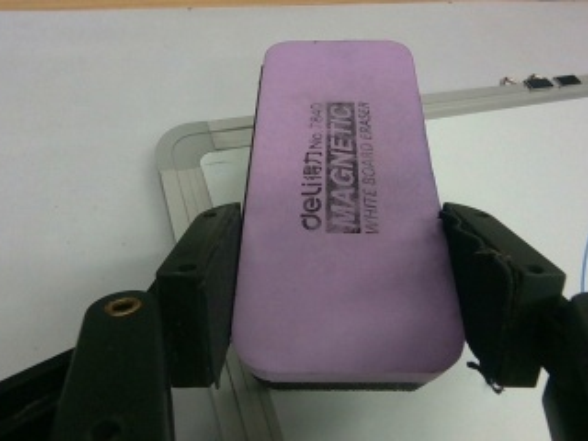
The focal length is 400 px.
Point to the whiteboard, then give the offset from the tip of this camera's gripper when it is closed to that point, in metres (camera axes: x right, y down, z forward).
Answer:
(548, 166), offset (0.120, -0.035, 0.092)

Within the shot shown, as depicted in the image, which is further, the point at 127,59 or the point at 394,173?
the point at 127,59

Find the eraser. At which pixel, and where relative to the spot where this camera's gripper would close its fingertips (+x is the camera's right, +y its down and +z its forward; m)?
(346, 212), offset (-0.001, -0.008, -0.023)

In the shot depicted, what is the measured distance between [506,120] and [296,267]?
0.19m

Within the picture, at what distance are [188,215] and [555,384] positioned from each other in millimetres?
125

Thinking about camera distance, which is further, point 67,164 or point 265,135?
point 67,164

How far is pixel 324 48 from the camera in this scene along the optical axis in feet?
0.40

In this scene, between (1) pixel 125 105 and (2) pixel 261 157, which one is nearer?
(2) pixel 261 157

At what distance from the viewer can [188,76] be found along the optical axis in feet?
0.69

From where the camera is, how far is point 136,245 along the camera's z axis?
155 millimetres

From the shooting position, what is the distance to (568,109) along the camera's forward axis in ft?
0.77

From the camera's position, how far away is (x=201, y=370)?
7.3cm

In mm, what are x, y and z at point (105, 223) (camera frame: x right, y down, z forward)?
(-75, 1, 158)

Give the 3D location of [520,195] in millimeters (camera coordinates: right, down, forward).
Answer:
(110, -12, 189)

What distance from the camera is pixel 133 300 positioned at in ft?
0.22

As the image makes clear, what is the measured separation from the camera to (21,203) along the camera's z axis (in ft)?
0.52

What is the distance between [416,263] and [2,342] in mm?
132

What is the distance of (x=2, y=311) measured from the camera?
13.5 centimetres
